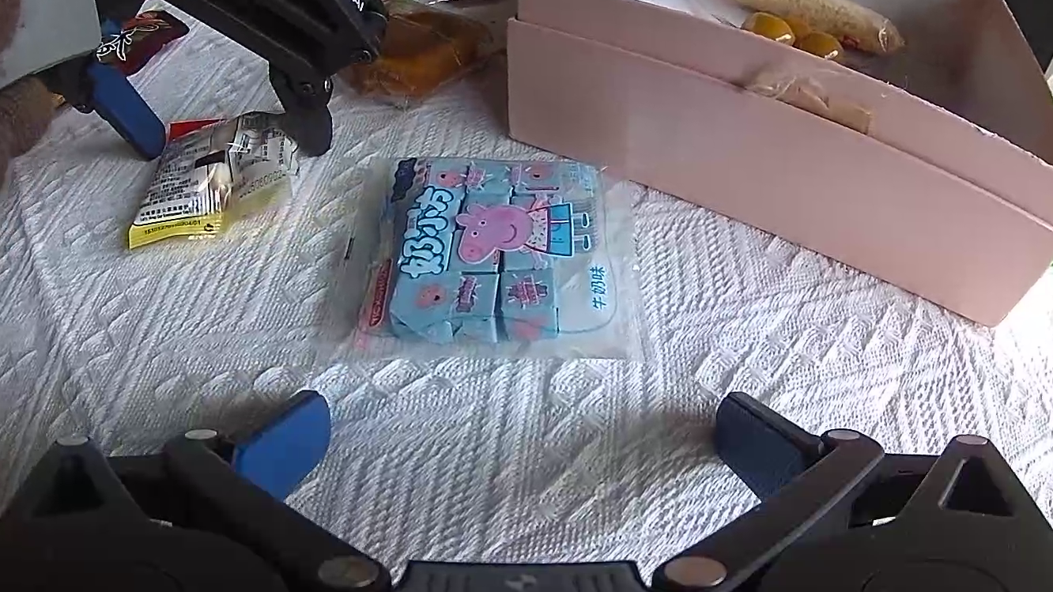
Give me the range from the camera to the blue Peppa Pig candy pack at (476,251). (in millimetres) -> 168 millimetres
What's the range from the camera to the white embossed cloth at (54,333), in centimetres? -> 16.3 centimetres
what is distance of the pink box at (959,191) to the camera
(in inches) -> 5.5 inches
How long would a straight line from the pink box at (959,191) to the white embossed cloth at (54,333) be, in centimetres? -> 30.5 centimetres
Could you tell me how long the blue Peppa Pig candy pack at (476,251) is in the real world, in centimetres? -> 9.1 centimetres
